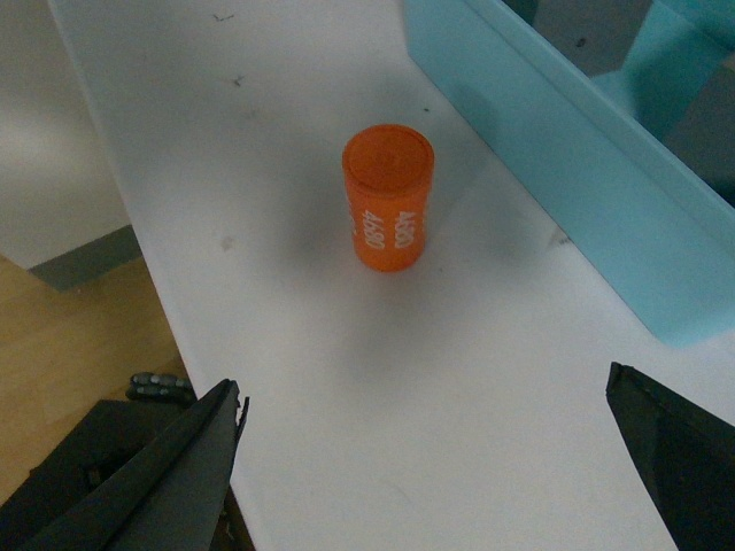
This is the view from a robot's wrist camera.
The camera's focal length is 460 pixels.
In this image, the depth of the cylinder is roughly 8.5 inches.
